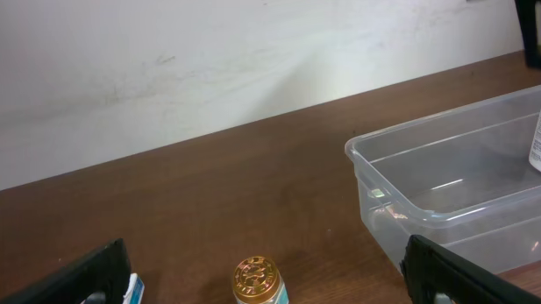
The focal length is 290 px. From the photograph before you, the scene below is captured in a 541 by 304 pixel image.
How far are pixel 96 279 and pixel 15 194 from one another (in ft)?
2.114

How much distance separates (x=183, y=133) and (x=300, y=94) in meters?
0.267

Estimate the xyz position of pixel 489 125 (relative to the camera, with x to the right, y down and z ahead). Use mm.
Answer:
(250, -30, 322)

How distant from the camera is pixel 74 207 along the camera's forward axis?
46.6 cm

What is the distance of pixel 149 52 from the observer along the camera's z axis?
525mm

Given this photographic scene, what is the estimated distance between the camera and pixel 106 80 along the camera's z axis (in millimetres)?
529

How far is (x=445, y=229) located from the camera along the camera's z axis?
0.207 metres

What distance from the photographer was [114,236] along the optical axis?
0.384 m

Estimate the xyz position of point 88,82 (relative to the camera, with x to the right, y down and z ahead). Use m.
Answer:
(-0.338, -0.129, 0.524)

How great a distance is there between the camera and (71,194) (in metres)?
0.502

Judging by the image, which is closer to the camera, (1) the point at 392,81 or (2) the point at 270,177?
(2) the point at 270,177

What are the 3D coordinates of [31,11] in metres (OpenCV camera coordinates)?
(-0.393, -0.230, 0.461)

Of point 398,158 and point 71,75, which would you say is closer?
point 398,158

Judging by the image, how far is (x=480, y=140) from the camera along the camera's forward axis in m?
0.328

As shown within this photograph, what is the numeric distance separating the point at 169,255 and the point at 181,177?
0.174m

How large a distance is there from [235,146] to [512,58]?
0.693 meters

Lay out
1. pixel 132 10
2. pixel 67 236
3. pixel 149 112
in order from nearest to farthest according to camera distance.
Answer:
pixel 67 236, pixel 132 10, pixel 149 112

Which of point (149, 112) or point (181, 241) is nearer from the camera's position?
point (181, 241)

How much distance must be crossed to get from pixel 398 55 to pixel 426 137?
0.408m

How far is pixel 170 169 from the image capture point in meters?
0.517

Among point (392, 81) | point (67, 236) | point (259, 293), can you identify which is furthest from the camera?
point (392, 81)

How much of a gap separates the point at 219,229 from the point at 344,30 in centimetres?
47.3

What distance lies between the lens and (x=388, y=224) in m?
0.261
